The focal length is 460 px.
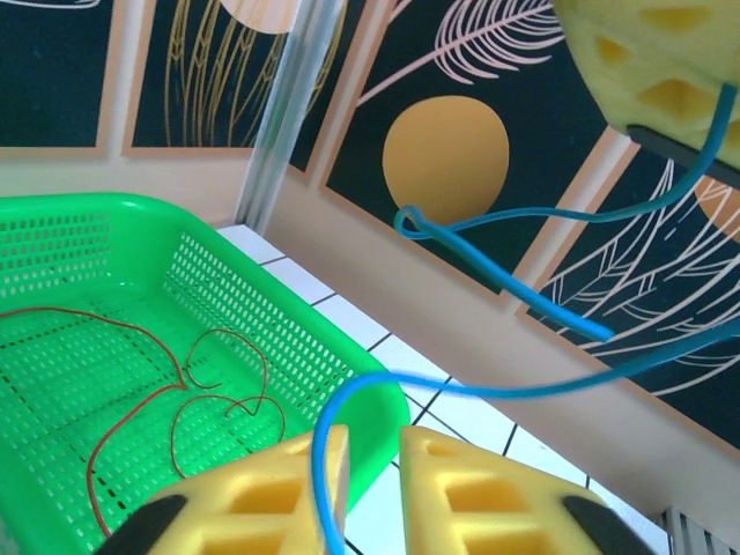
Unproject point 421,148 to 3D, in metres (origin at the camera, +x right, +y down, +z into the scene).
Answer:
(0.073, -0.179, 0.624)

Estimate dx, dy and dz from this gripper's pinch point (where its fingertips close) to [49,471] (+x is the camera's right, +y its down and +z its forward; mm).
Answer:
(-220, 97, 217)

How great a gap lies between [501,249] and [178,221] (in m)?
0.395

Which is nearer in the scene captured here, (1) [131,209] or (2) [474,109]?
(1) [131,209]

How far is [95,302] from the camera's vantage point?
1.484 ft

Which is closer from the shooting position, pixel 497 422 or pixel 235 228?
pixel 497 422

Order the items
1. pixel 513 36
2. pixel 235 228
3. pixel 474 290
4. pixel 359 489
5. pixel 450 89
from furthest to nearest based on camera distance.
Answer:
pixel 235 228 → pixel 474 290 → pixel 450 89 → pixel 513 36 → pixel 359 489

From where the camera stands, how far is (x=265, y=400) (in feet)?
1.426

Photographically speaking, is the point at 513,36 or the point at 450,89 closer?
the point at 513,36

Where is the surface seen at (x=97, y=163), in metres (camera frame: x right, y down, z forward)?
(-0.302, -0.130, 0.507)

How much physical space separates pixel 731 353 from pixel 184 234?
61.0 cm

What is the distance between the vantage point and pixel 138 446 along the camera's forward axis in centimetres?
35.0

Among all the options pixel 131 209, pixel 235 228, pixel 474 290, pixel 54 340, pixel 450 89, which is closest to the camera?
pixel 54 340

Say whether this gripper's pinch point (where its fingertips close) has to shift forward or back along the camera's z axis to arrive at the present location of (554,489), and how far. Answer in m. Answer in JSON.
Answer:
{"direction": "back", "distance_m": 0.028}

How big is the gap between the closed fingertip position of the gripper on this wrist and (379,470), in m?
0.235

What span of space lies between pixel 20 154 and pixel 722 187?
708mm

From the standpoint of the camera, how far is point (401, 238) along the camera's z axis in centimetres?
66.9

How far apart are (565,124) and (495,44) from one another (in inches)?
5.10

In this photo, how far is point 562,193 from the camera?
55.2 cm

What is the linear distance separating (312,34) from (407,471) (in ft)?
2.234

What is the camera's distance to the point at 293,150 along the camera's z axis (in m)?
0.725

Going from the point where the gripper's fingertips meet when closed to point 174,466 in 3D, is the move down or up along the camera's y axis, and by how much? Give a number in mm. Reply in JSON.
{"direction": "down", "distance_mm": 109}

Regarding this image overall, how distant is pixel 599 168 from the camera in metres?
0.526

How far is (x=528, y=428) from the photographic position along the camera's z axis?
0.636 metres

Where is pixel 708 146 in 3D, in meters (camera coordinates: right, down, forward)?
(0.055, -0.022, 0.074)

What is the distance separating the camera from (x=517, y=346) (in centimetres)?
62.1
